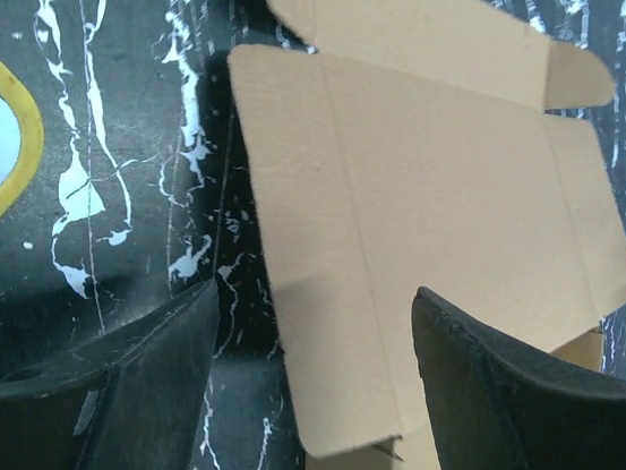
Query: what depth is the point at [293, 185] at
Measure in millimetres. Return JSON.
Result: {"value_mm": 172}
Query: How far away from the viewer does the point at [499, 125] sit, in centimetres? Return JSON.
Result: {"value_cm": 31.0}
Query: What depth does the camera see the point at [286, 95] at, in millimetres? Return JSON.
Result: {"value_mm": 183}
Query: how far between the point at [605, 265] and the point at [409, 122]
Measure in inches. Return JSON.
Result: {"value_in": 9.6}
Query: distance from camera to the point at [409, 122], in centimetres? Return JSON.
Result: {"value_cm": 23.7}
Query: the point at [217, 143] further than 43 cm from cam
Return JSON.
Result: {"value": false}
